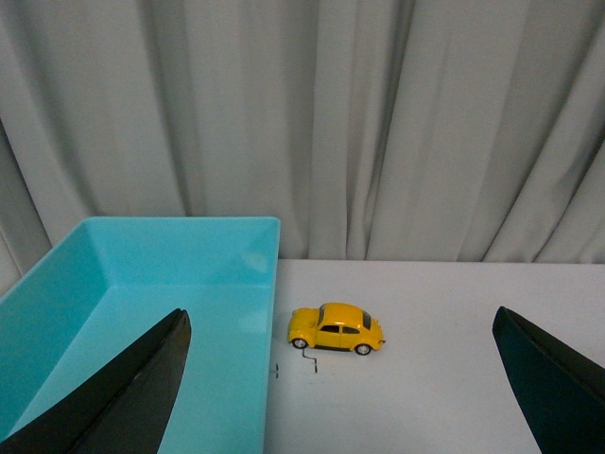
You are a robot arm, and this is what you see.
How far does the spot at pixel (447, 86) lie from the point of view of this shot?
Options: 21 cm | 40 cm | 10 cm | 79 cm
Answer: 40 cm
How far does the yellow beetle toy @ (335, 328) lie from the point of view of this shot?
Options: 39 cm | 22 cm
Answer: 39 cm
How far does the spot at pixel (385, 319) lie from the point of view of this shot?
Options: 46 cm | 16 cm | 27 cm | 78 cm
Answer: 46 cm
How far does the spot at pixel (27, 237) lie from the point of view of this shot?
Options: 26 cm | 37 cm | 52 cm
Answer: 52 cm
